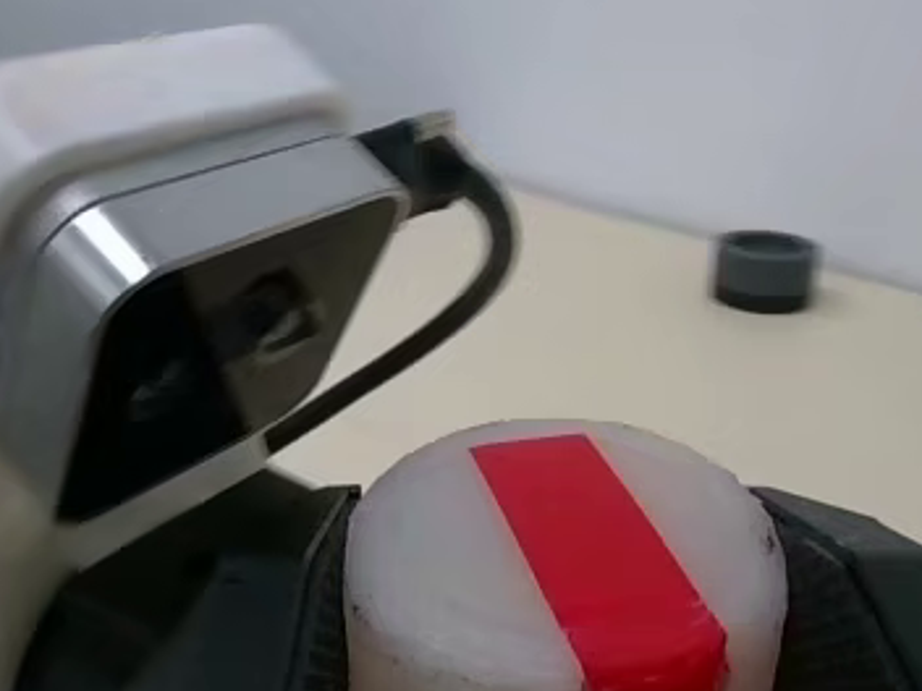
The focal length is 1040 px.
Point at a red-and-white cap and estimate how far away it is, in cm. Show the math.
Position in the image: (569, 584)
Edge pixels: (352, 650), (776, 650)
Span in pixels = 776 - 352 = 424 px
Real span ~ 3.4 cm
Depth = focal length * real span / span in pixels = 1040 * 3.4 / 424 = 8.3 cm
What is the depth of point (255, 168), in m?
0.11
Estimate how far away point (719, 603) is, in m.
0.08
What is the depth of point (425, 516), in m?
0.09
